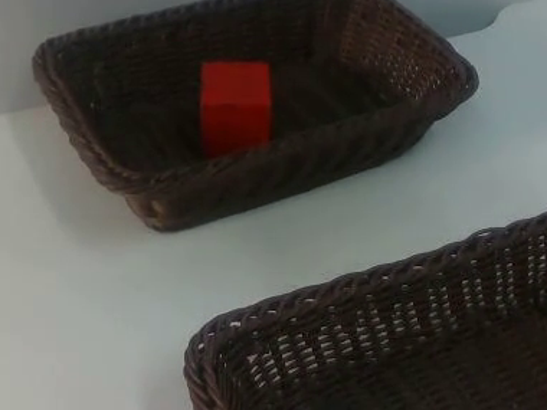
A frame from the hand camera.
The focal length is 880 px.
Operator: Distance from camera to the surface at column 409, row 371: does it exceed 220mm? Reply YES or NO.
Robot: YES
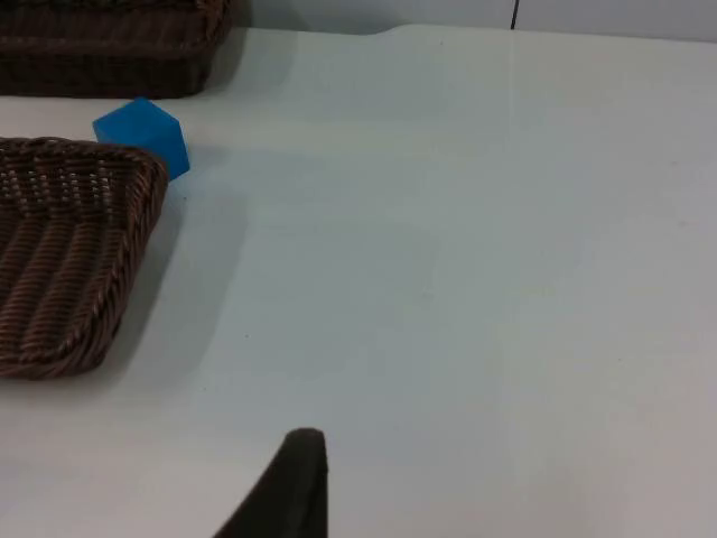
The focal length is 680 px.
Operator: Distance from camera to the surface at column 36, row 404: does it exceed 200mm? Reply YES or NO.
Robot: YES
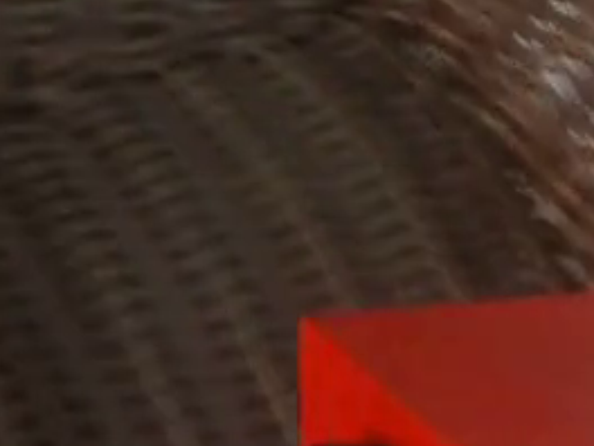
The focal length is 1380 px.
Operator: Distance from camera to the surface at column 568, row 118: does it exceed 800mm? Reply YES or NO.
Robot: NO
